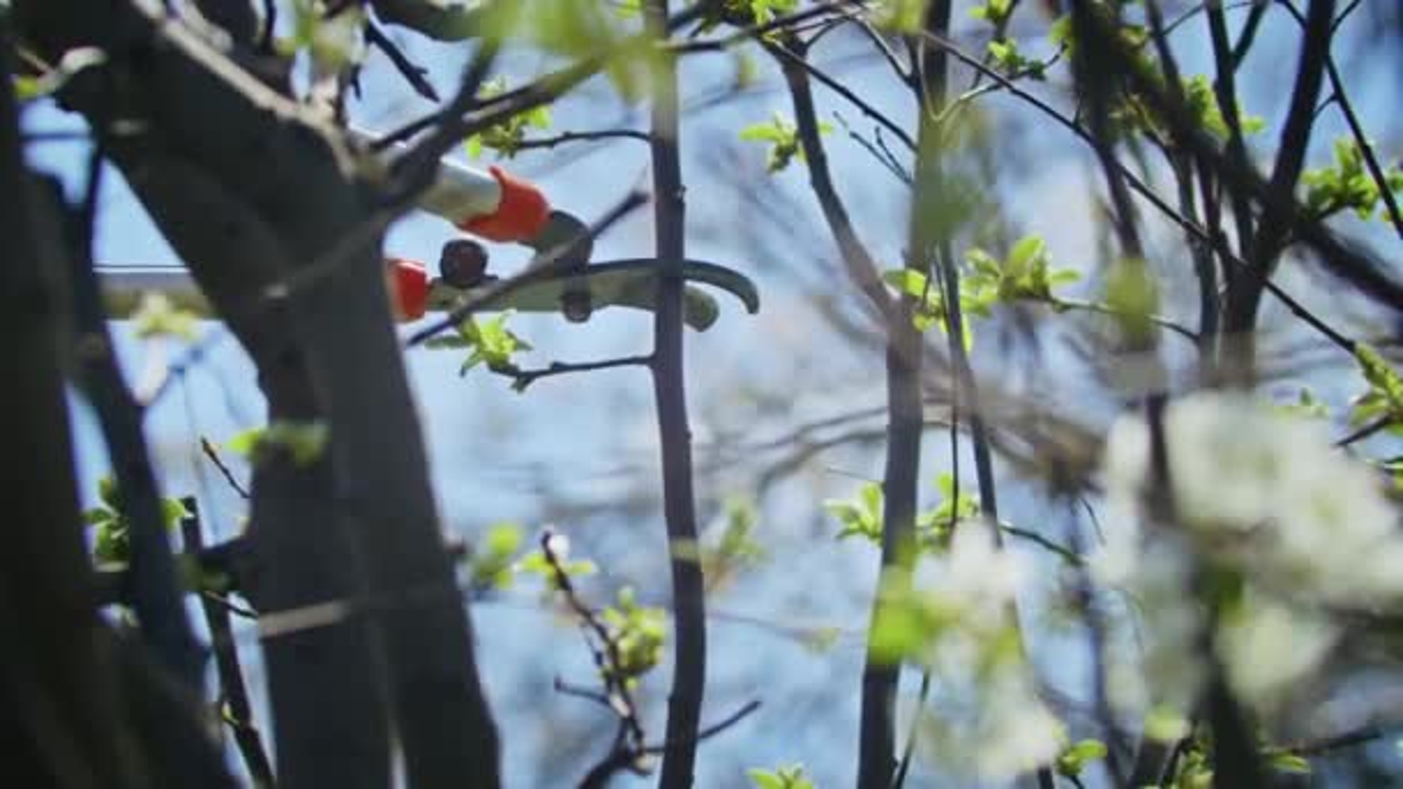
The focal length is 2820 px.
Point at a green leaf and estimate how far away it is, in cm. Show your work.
Pixel: (282, 441)
Opposite edges: (224, 444), (326, 439)
Apparent size = √((326 - 224)² + (444 - 439)²) = 102 px
Actual size ≈ 4.2 cm
Depth = focal length · actual size / apparent size = 2820 · 4.2 / 102 = 116.1 cm
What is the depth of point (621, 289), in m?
1.738
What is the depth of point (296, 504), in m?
1.234
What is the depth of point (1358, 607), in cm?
110.4
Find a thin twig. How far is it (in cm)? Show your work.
Pixel: (568, 367)
Opposite edges: (504, 374), (651, 358)
Apparent size = √((651 - 504)² + (374 - 358)²) = 148 px
Actual size ≈ 9.1 cm
Depth = focal length · actual size / apparent size = 2820 · 9.1 / 148 = 173.4 cm
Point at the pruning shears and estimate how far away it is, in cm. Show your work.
Pixel: (469, 259)
Opposite edges: (100, 268), (746, 277)
Apparent size = √((746 - 100)² + (277 - 268)²) = 646 px
Actual size ≈ 37.6 cm
Depth = focal length · actual size / apparent size = 2820 · 37.6 / 646 = 164.1 cm
